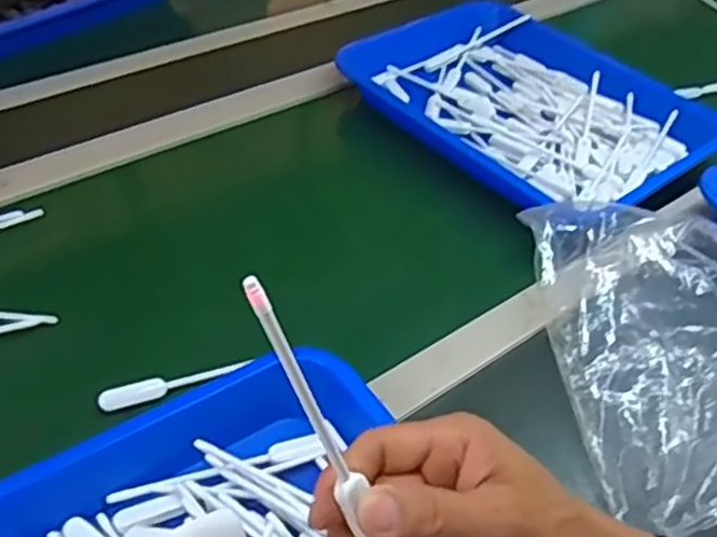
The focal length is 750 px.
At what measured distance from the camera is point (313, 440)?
496 mm

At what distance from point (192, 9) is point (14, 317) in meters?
0.57

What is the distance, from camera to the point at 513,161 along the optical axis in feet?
2.43

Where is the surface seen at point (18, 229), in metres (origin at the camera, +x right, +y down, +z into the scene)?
(-0.285, -0.031, 0.661)

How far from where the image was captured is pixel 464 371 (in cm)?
55.8

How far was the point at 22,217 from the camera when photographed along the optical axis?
670mm

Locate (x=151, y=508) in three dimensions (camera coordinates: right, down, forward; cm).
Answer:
(-12.4, 14.8, 45.8)

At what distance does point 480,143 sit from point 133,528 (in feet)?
1.61

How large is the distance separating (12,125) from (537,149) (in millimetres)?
553

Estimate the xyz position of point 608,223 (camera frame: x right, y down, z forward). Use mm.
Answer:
(204, -34, 592)

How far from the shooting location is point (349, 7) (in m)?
1.02

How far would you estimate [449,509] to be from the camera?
0.31 m

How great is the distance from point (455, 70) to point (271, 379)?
0.50m

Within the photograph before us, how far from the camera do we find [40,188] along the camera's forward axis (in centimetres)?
69.8

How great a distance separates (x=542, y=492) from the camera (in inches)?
13.02

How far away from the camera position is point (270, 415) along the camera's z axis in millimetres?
507
